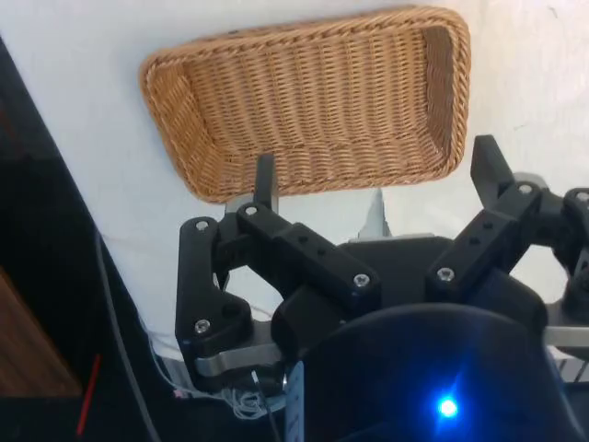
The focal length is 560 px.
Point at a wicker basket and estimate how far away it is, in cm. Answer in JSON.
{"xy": [356, 100], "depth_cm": 58.4}
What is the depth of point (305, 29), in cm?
47.8
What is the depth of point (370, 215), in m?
0.724
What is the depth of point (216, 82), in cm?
56.9
